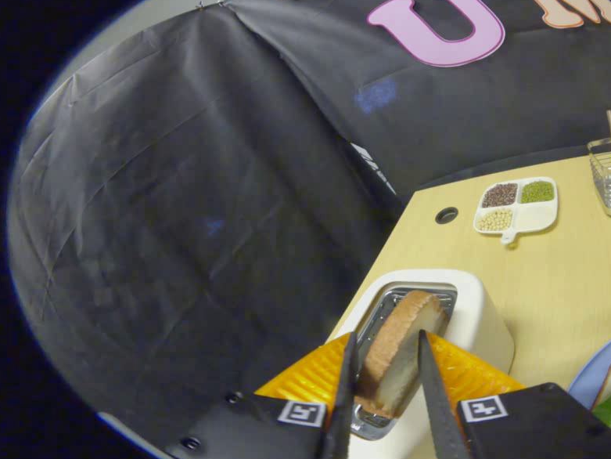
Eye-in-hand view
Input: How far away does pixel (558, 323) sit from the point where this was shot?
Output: 17.0 cm
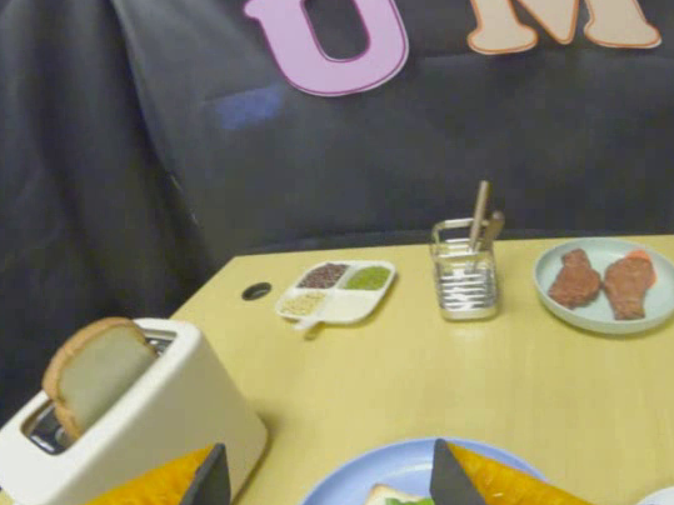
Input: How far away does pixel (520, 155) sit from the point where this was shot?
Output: 69.1 cm
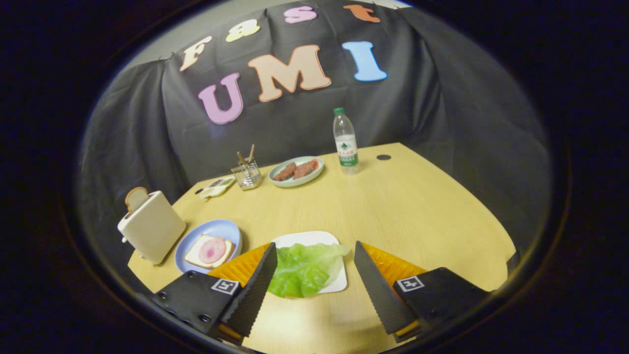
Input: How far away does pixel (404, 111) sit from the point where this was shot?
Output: 65.7 cm
